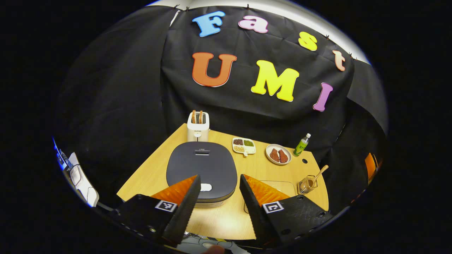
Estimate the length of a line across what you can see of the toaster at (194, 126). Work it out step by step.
Physical size ≈ 11.0 cm
Edges: (187, 126), (209, 126)
Apparent size = 209 - 187 = 22 px
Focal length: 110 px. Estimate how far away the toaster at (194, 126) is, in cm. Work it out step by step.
Depth = focal length · physical size / apparent size = 110 · 11.0 / 22 = 55.0 cm
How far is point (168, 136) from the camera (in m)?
0.957
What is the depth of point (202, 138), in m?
0.558
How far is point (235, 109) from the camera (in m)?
0.801
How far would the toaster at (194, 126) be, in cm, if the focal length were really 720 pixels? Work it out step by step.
Depth = focal length · physical size / apparent size = 720 · 11.0 / 22 = 360.0 cm
